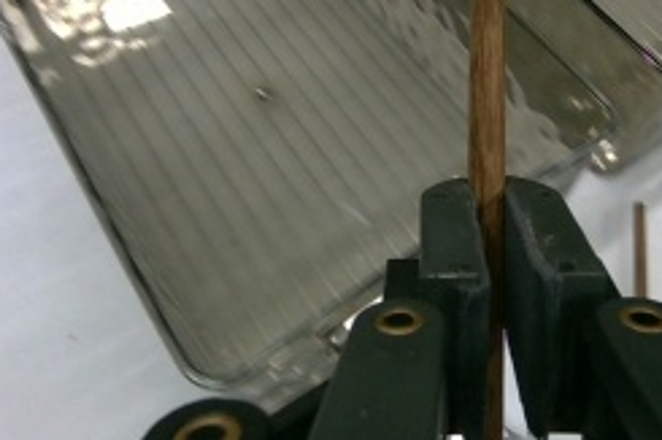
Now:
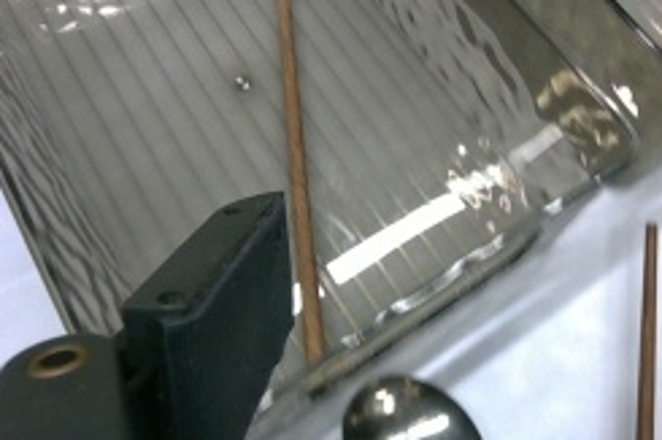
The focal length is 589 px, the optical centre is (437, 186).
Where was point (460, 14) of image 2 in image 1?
[457, 23]
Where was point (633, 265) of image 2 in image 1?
[624, 245]
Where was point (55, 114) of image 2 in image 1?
[98, 126]
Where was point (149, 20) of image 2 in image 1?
[180, 43]
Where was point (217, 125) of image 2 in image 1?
[243, 131]
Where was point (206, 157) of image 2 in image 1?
[234, 159]
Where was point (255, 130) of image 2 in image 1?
[277, 135]
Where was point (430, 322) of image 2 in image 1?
hidden
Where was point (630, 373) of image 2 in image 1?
hidden
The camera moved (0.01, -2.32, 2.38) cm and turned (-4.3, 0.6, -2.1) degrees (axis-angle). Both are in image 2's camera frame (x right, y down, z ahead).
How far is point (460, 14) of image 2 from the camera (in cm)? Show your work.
Same point in image 1: (457, 23)
Lens distortion: small
Corrected for the turn = (457, 23) rotated by (4.3, -0.6, 2.1) degrees = (458, -25)
Shift in y = -25 - 14 = -39 px
Pixels from centre = -25 - 186 = -211 px
Depth = (focal length · move down - pixels from centre · move ahead) / shift = (589 · (-2.32) - (-211) · 2.38) / (-39) = (-1366.48 - (-502.18)) / (-39) = -864.3 / (-39) = 22.2 cm
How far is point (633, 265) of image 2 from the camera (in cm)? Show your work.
Same point in image 1: (624, 245)
Lens distortion: small
Corrected for the turn = (624, 245) rotated by (4.3, -0.6, 2.1) degrees = (615, 207)
Shift in y = 207 - 265 = -58 px
Pixels from centre = 207 - 186 = 21 px
Depth = (focal length · move down - pixels from centre · move ahead) / shift = (589 · (-2.32) - 21 · 2.38) / (-58) = (-1366.48 - 49.98) / (-58) = -1416.46 / (-58) = 24.4 cm
